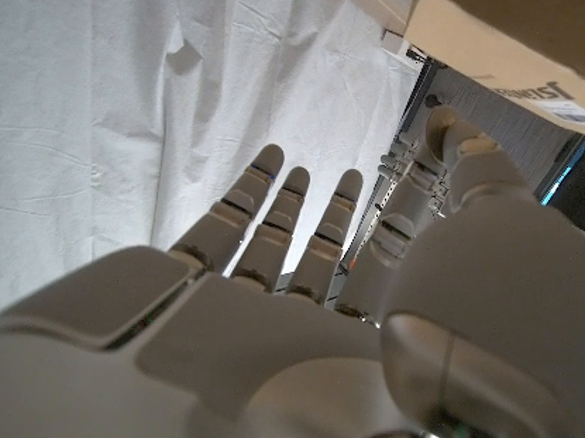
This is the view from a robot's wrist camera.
What's the distance from my viewpoint to point column 295, row 40 (m)?
Answer:
The depth is 0.760 metres.
between point column 126, row 23 and point column 97, row 171 which is further from camera
Answer:
Point column 97, row 171.
What's the distance to point column 547, row 102 from the camera position (m)?
Answer:
Approximately 0.171 metres.
Given 1.1 metres, is point column 306, row 11 nearer the camera than that? Return a boolean.
Answer:
true
Of the two, point column 212, row 107 and point column 360, row 162, which is closest to the camera?
Answer:
The closer one is point column 212, row 107.
